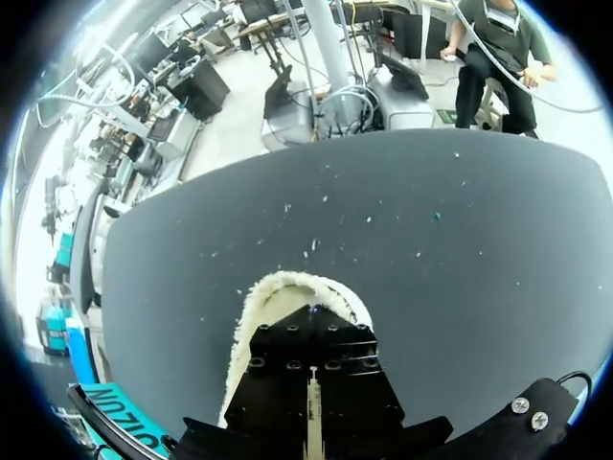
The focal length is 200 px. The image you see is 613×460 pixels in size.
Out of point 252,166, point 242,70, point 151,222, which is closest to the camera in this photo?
point 252,166

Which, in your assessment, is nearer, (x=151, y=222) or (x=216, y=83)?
(x=151, y=222)

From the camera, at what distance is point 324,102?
2.258ft

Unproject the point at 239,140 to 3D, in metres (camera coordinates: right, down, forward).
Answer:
(-0.533, -0.702, 1.307)

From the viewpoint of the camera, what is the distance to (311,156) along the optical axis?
0.565 feet

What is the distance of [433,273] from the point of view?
120mm

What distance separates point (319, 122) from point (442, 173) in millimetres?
781

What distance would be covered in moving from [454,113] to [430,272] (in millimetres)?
1440

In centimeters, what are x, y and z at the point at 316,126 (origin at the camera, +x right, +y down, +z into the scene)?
(1.8, -49.2, 82.3)

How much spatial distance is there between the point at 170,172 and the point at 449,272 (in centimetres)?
188.3

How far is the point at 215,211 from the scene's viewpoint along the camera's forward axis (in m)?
0.188

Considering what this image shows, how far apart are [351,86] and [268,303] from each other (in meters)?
0.906

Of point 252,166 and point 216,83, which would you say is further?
point 216,83

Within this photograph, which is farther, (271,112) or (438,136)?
(271,112)

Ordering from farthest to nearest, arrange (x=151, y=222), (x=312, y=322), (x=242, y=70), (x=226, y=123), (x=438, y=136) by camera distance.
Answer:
(x=242, y=70) > (x=226, y=123) > (x=151, y=222) > (x=438, y=136) > (x=312, y=322)

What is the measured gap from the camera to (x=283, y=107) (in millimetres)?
815

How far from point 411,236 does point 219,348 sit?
7.22 inches

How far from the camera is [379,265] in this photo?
0.434 feet

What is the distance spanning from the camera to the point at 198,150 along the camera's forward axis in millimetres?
1440

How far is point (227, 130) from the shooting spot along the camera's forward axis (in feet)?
4.590

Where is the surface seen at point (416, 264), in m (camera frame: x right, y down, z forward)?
(0.071, 0.019, 0.125)

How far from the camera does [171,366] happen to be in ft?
0.515
